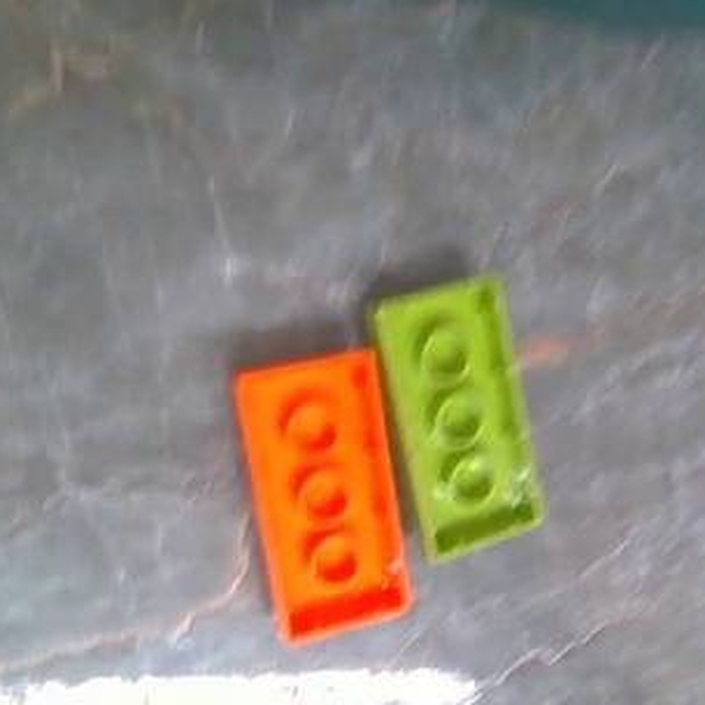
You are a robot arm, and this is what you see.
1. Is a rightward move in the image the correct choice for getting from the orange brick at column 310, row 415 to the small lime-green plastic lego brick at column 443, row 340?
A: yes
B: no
A
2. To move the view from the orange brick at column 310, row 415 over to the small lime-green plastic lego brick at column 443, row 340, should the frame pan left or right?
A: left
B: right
B
